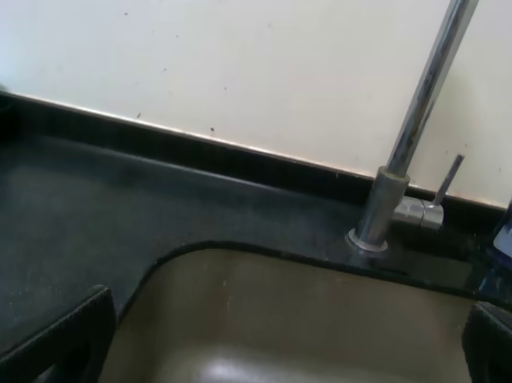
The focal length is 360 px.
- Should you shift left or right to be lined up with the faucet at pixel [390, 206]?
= right
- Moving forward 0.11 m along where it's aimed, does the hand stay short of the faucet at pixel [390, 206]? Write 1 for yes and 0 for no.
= 1
